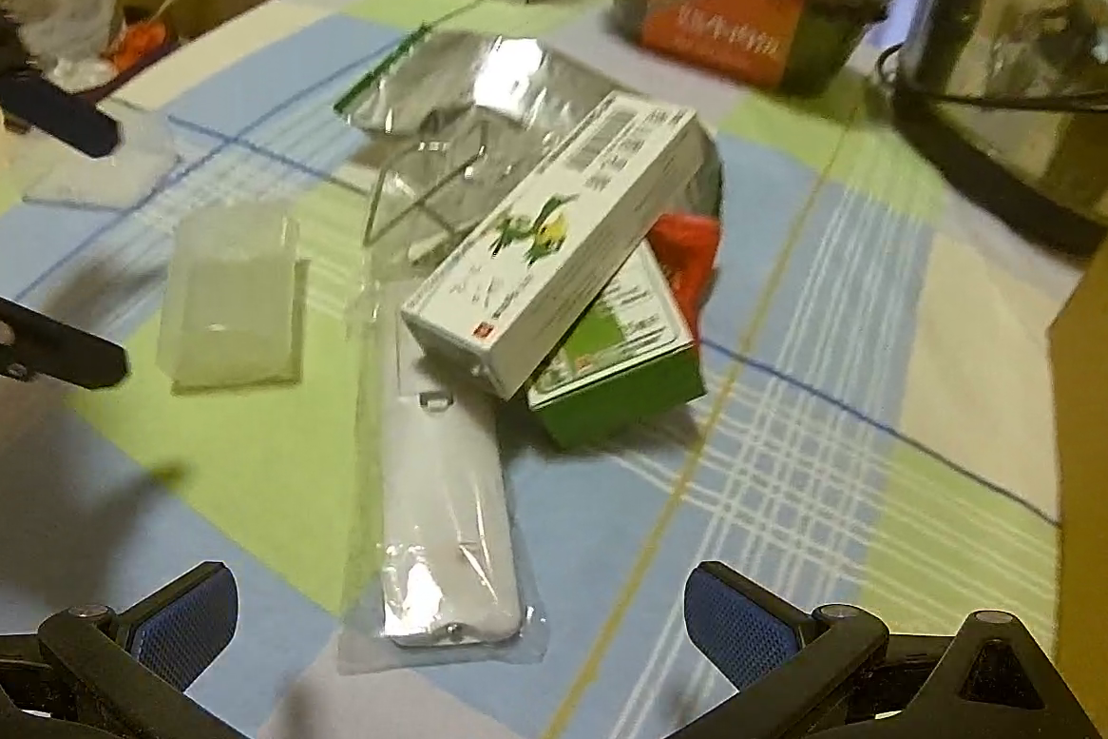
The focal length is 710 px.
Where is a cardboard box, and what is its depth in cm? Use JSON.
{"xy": [511, 290], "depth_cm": 21.0}
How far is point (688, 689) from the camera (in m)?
0.191
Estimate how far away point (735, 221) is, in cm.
32.9
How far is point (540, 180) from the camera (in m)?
0.234
